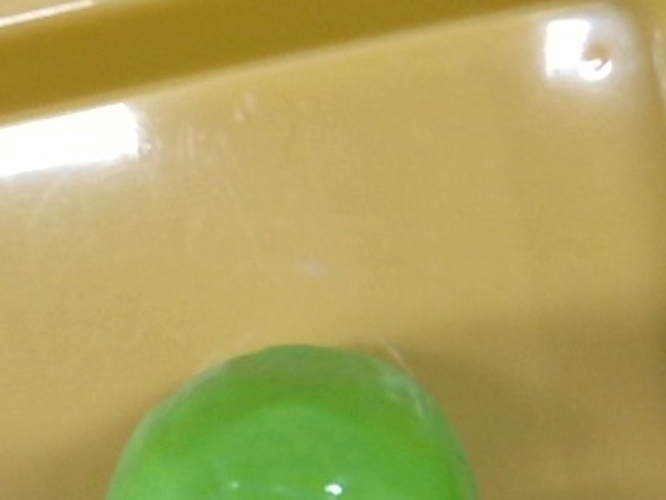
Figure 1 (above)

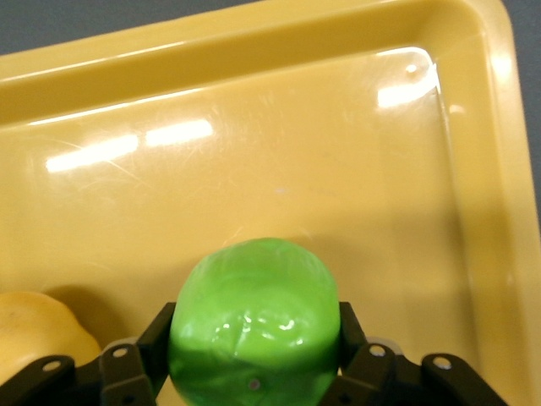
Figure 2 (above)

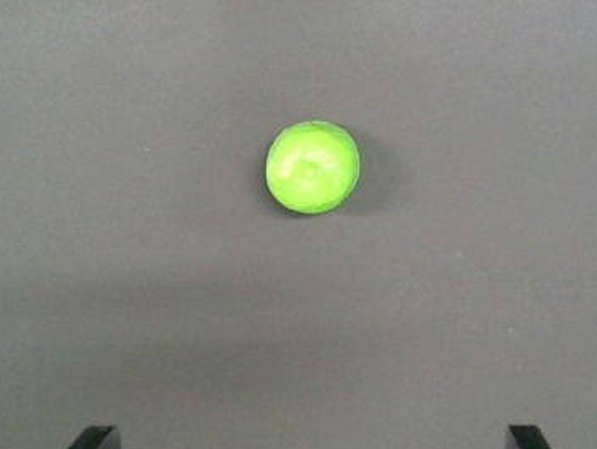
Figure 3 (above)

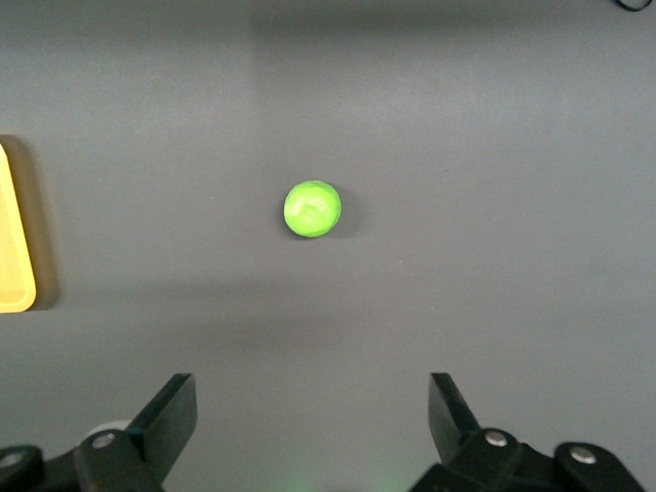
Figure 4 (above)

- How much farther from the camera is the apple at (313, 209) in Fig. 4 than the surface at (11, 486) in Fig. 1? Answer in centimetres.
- 32.1 cm.
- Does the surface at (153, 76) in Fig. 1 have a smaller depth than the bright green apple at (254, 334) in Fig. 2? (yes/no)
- No.
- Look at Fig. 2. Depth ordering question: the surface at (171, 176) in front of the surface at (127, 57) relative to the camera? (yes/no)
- No.
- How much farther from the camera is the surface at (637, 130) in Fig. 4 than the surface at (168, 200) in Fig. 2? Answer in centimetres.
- 35.0 cm.
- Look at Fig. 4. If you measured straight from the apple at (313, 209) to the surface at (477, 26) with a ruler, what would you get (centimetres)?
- 32.5 cm.
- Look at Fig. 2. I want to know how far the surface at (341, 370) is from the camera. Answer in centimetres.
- 12.8 cm.
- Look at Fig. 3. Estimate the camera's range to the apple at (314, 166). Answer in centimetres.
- 51.0 cm.
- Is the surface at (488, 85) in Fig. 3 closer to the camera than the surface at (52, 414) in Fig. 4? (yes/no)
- Yes.
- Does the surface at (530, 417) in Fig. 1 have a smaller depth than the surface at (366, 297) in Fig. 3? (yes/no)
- Yes.
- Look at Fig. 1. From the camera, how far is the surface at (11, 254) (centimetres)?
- 18.9 cm.
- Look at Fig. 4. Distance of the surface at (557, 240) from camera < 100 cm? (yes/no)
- Yes.
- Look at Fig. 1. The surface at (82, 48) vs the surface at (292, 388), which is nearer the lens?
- The surface at (292, 388).
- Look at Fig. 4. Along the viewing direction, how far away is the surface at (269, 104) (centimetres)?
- 54.5 cm.
